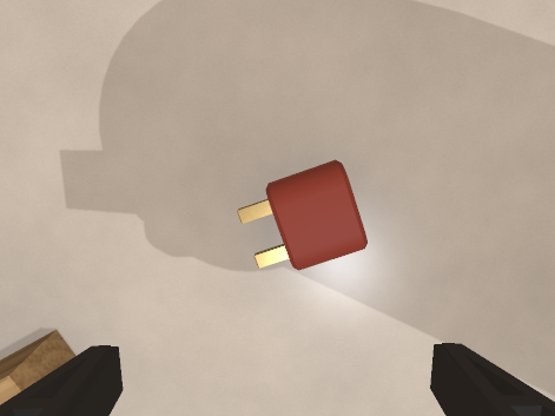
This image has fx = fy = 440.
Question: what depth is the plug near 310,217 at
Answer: about 0.184m

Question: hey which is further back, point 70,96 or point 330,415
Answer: point 330,415

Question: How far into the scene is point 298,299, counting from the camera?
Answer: about 0.216m

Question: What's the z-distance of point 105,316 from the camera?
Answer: about 0.218m

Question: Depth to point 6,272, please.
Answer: about 0.213m

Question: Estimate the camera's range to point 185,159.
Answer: about 0.201m

